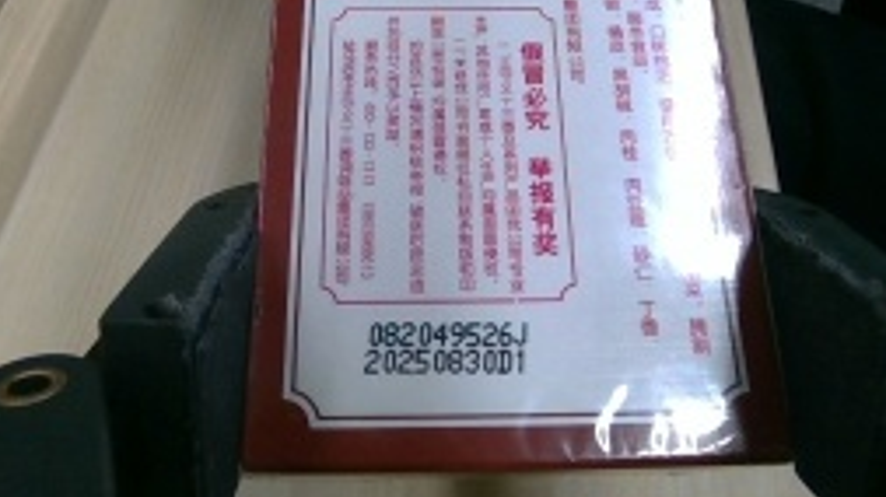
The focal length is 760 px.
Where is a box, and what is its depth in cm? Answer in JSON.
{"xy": [513, 316], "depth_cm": 8.0}
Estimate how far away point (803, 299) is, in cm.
7.6
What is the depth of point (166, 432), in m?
0.07
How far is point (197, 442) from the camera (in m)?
0.07
